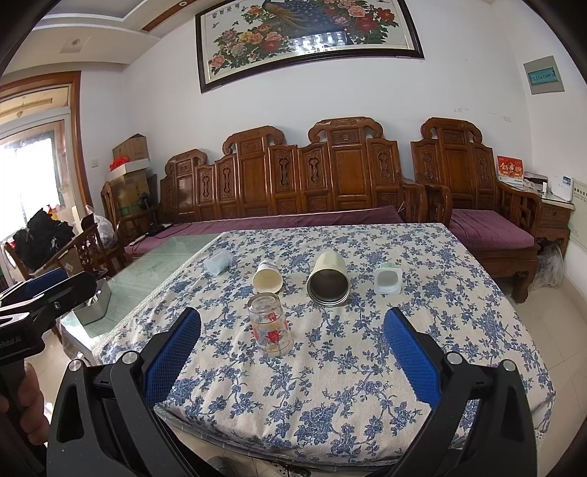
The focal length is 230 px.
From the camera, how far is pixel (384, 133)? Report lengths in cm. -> About 134 centimetres.
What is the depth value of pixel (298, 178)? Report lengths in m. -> Roughly 1.56 metres from the viewpoint.
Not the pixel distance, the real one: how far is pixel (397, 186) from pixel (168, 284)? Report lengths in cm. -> My estimate is 142 centimetres.
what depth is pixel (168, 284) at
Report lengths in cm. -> The depth is 65 centimetres.
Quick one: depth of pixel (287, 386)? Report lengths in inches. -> I'd say 12 inches.
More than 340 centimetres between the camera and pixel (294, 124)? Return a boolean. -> False
